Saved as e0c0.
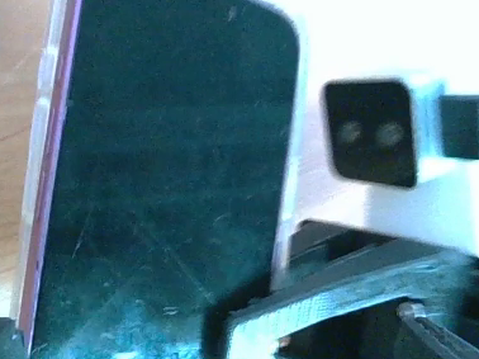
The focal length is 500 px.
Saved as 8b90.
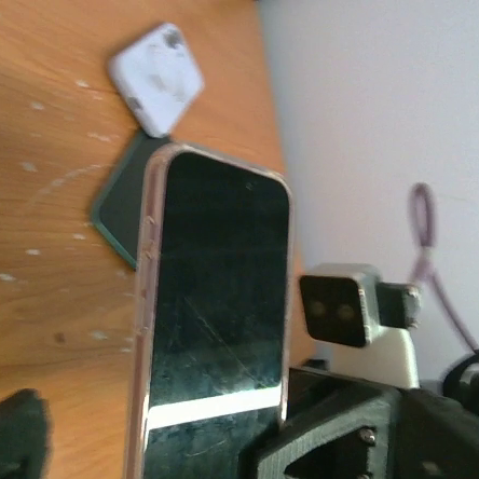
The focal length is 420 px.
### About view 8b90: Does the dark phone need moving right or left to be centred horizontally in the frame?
right

